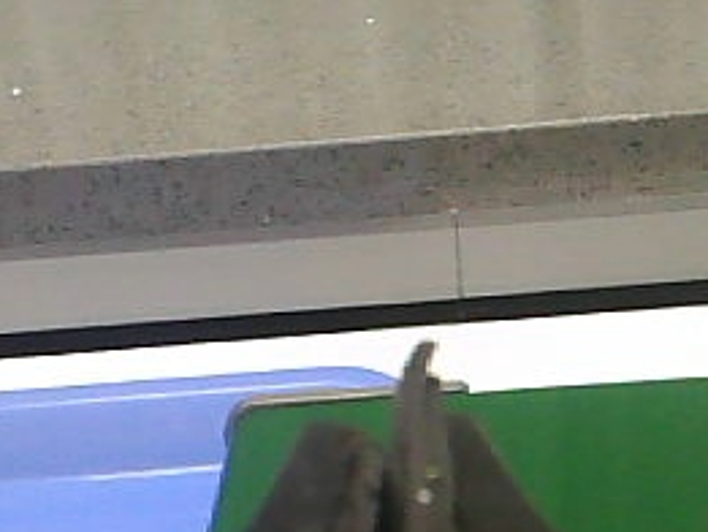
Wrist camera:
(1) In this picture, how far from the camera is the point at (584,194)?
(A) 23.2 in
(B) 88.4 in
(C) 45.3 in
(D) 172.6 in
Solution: A
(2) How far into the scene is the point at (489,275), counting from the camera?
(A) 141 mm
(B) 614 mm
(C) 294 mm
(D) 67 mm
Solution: B
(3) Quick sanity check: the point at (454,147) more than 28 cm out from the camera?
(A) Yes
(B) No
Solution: A
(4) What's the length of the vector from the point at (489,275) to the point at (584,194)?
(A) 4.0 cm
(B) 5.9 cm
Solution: B
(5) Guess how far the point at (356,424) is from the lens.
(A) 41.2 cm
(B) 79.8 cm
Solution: A
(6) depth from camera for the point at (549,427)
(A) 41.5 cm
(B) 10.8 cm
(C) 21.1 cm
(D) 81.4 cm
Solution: A
